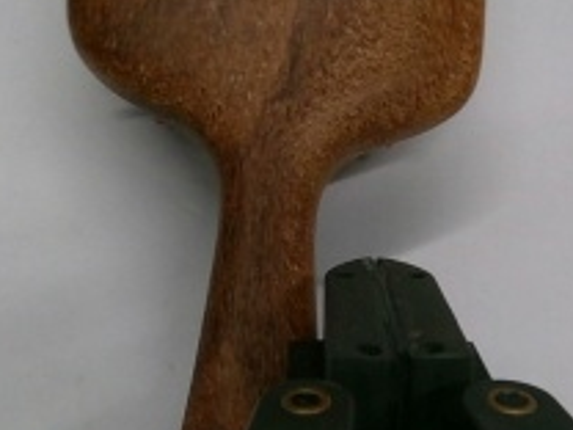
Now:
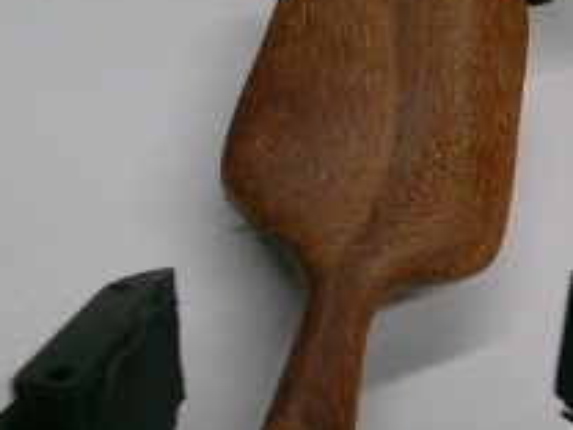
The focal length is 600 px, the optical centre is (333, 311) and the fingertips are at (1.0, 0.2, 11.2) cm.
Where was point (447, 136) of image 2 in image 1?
out of view
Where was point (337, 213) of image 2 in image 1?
[241, 60]
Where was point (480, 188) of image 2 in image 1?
out of view
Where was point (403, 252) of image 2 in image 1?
[345, 101]
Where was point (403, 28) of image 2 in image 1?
out of view
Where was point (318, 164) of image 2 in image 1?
out of view
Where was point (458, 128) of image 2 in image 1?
out of view
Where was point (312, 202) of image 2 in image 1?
[204, 50]
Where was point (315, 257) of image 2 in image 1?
[222, 131]
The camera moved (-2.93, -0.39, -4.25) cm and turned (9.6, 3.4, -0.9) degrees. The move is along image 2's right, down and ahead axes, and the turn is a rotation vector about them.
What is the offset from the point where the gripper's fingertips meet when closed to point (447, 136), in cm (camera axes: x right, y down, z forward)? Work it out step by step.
Same point in image 1: out of view, so can't triangulate
Estimated depth ≈ 16.7 cm
Right of the camera = (x − centre x) × depth / focal length = (447 − 333) × 16.7 / 600 = 3.2 cm
Down from the camera = (y − centre y) × depth / focal length = (136 − 311) × 16.7 / 600 = -4.9 cm
From the fingertips = (right, down, depth) − fingertips = (3.2, -4.9, 16.7) − (1.0, 0.2, 11.2) = (2.2, -5.1, 5.5) cm
Between the fingers? no
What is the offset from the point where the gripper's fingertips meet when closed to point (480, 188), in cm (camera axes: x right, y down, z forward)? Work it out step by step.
Same point in image 1: out of view, so can't triangulate
Estimated depth ≈ 16.5 cm
Right of the camera = (x − centre x) × depth / focal length = (480 − 333) × 16.5 / 600 = 4.0 cm
Down from the camera = (y − centre y) × depth / focal length = (188 − 311) × 16.5 / 600 = -3.4 cm
From the fingertips = (right, down, depth) − fingertips = (4.0, -3.4, 16.5) − (1.0, 0.2, 11.2) = (3.0, -3.6, 5.3) cm
Between the fingers? no
